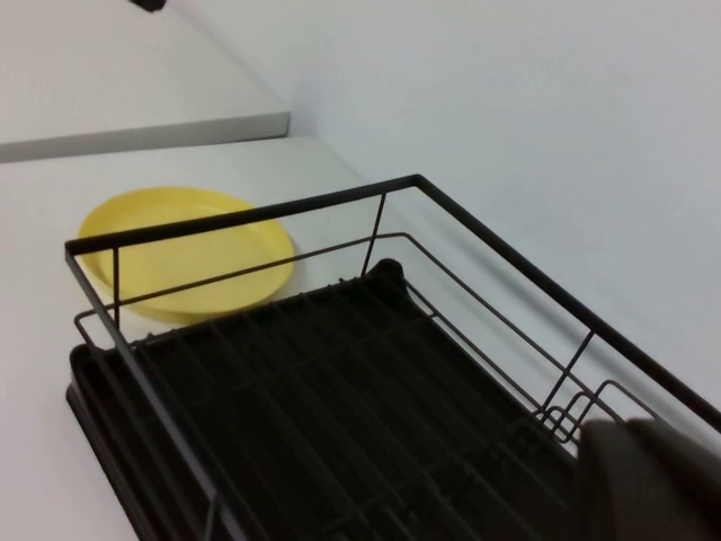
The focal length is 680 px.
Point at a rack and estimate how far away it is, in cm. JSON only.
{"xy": [334, 411], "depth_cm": 48.5}
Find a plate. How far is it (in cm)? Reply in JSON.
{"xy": [159, 265], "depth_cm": 55.8}
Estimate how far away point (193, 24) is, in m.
0.998
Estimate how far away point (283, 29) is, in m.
0.856
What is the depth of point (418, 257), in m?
0.645
